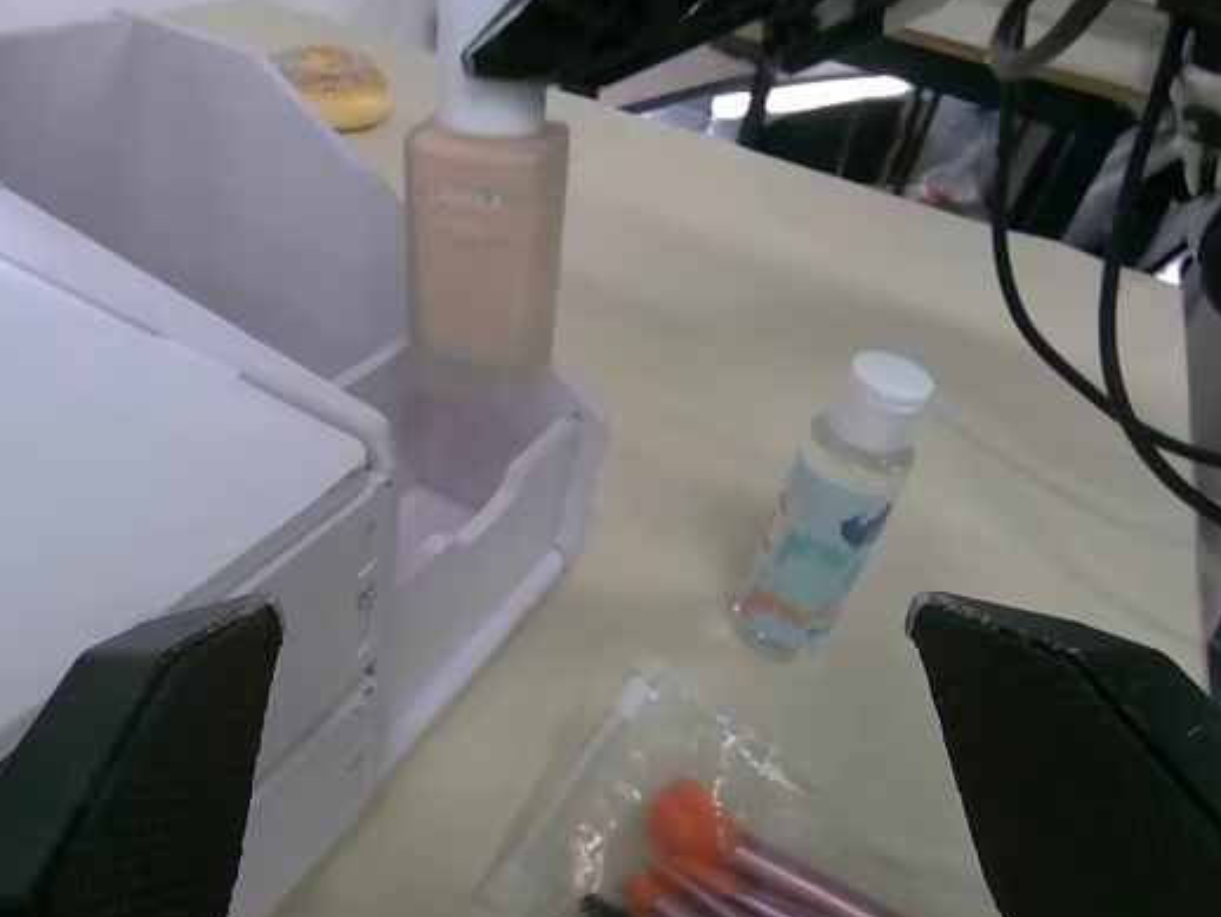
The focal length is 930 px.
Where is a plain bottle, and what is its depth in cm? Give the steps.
Location: (852, 470)
Edges: (789, 484), (883, 529)
Span in the image = √((883 − 789)² + (529 − 484)²) = 104 px
Actual span ≈ 2.9 cm
Distance from the camera = focal length × actual span / span in the image = 930 × 2.9 / 104 = 25.9 cm
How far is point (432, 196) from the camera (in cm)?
21.6
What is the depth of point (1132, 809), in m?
0.066
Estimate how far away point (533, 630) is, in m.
0.305
